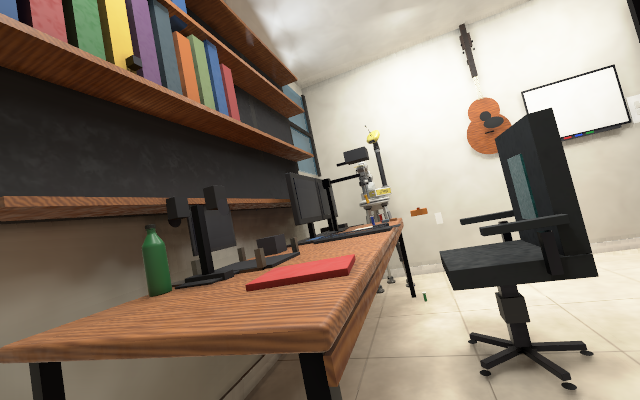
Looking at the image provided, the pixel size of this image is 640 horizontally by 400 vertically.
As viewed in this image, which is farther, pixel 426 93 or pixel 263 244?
pixel 426 93

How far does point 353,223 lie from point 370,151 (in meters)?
0.94

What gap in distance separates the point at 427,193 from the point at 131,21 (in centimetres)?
300.1

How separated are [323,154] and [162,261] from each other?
2895 millimetres

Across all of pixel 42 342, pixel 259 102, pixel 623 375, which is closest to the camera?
pixel 42 342

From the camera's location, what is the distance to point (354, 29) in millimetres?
2749

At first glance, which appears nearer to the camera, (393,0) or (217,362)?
(217,362)

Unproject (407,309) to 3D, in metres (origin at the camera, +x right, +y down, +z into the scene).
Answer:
(0.730, 0.913, 2.251)

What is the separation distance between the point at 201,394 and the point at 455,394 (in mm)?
1159

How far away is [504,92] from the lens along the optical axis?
2943 mm

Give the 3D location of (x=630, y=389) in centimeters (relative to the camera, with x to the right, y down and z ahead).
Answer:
(119.3, 72.8, 103.7)

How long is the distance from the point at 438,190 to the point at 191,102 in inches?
109.19

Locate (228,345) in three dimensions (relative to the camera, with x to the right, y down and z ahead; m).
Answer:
(-0.139, 0.220, 0.409)

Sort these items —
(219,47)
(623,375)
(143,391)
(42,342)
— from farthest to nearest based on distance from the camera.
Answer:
(219,47)
(623,375)
(143,391)
(42,342)

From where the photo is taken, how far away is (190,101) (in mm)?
1246

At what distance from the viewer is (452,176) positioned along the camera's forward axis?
10.208 feet

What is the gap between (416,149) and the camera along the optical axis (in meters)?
3.24

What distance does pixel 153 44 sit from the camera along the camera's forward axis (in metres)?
1.15

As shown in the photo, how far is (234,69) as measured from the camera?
6.056 feet

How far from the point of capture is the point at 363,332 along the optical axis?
1994 mm

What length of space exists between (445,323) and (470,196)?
5.571 ft

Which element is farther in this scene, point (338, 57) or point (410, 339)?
point (338, 57)

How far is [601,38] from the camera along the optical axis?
8.769 feet
